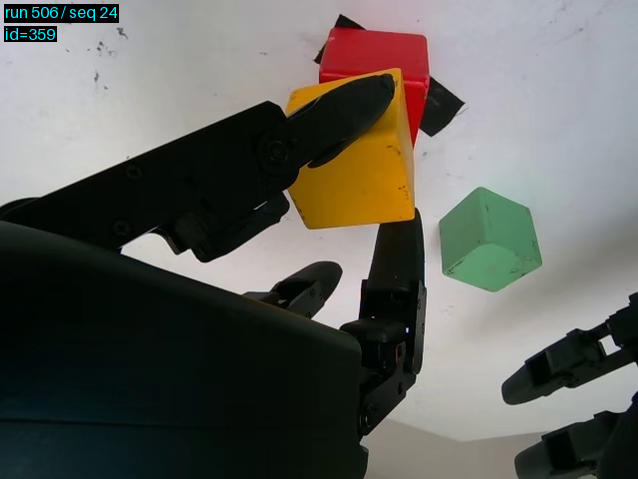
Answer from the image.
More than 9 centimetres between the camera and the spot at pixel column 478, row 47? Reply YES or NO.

YES.

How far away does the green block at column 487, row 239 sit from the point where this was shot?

24.2 centimetres.

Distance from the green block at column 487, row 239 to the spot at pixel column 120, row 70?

24.7 centimetres.

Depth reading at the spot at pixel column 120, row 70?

23.5 centimetres.

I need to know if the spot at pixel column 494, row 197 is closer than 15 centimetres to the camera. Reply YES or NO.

NO.

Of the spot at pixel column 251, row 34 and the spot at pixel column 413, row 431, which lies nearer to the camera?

The spot at pixel column 251, row 34.

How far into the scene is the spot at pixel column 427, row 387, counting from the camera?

62.1 centimetres.

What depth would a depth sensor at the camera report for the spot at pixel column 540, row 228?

29.4 centimetres.

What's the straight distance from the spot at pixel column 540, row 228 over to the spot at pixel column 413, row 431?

70.8 centimetres.

